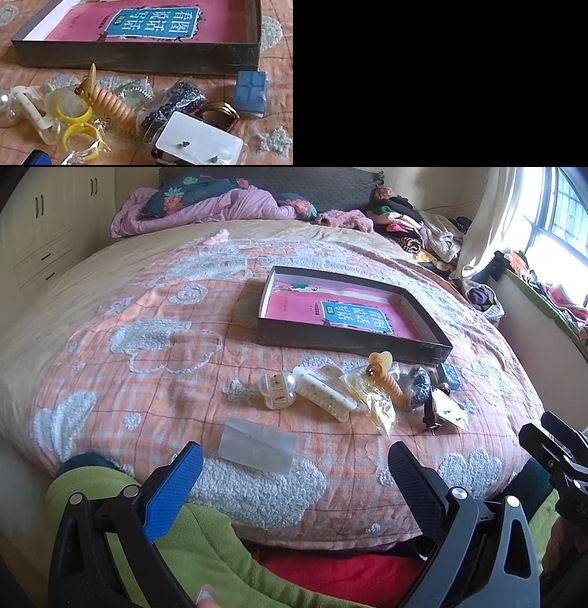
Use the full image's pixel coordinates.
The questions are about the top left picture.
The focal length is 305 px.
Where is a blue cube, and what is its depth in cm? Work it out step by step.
Location: (250, 91)
Edges: (234, 90), (266, 95)
Span in pixels = √((266 - 234)² + (95 - 90)²) = 32 px
Physical span ≈ 3.1 cm
Depth = focal length · physical span / span in pixels = 305 · 3.1 / 32 = 29.5 cm
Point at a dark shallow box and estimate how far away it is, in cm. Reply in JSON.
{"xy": [139, 59], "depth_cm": 32.6}
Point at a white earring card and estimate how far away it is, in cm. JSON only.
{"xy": [201, 143], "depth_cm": 23.3}
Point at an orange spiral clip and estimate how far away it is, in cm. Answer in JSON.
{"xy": [110, 104], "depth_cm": 27.4}
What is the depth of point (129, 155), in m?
0.258
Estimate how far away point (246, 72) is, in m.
0.298
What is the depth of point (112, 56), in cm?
33.0
